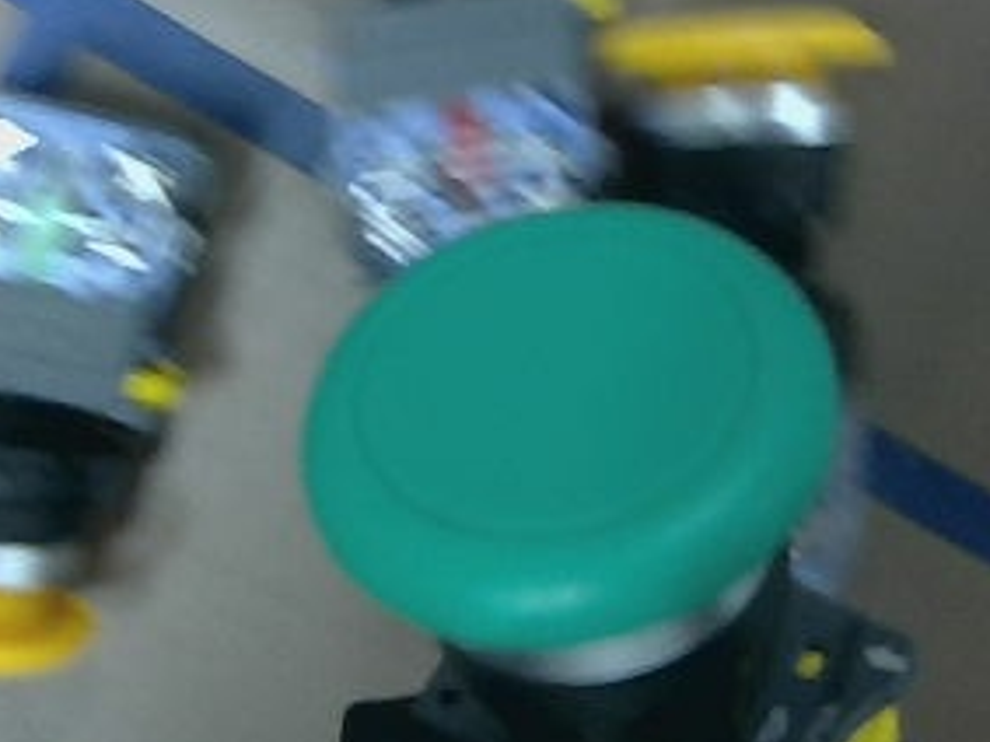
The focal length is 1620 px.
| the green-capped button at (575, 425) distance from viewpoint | 11.5 cm |
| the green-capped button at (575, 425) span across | 3.9 cm |
